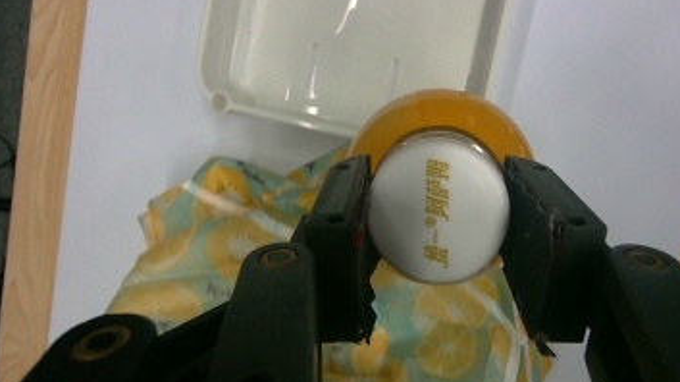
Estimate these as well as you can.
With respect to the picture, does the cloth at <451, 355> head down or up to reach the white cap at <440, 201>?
up
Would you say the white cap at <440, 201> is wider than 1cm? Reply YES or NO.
YES.
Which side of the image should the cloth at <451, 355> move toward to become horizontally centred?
left
